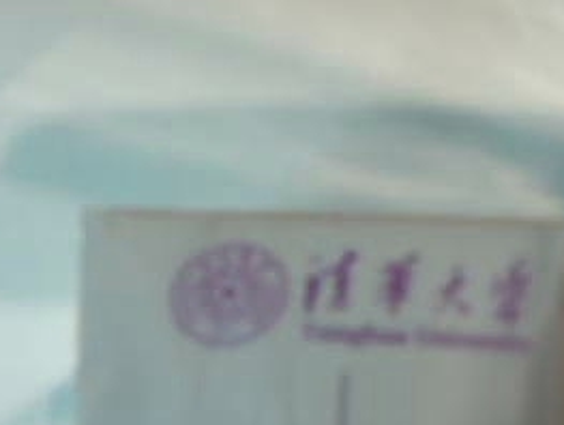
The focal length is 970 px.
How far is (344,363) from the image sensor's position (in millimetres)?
86

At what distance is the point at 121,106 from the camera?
130 millimetres

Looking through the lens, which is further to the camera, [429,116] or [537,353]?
[429,116]

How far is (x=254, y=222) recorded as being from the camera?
93 millimetres

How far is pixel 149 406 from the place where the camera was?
0.09 meters

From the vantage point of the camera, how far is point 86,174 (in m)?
0.13

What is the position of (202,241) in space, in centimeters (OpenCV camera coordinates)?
(-0.7, 0.3, 9.3)

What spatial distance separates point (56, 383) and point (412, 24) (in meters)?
0.06

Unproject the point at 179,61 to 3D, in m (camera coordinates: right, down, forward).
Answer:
(-0.013, -0.020, 0.131)

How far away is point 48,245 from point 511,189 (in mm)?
58

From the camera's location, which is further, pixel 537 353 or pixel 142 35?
pixel 142 35

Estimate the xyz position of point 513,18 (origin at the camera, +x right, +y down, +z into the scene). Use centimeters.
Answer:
(3.1, -2.6, 12.9)

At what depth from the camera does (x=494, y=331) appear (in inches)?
3.33

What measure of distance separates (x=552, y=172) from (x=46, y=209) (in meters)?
0.06

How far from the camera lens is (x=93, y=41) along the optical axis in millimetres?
133

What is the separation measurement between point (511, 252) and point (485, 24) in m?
0.05

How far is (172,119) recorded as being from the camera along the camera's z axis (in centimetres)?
12.9

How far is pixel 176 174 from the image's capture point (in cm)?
12.6

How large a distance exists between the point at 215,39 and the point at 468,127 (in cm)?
3.6

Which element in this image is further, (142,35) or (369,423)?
(142,35)
